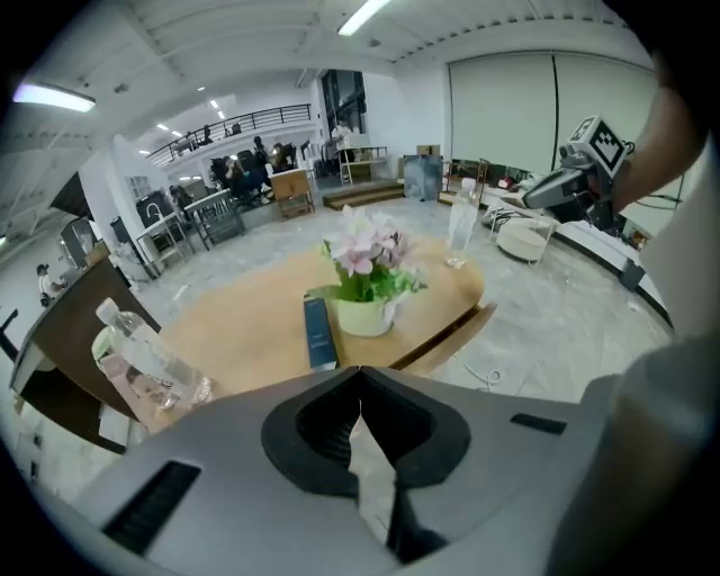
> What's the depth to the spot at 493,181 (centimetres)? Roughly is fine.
204 centimetres
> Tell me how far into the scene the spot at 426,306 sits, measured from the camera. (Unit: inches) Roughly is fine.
13 inches
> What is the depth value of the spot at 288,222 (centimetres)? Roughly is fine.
253 centimetres
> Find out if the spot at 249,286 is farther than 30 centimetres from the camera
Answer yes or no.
Yes
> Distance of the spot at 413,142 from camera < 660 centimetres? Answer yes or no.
Yes
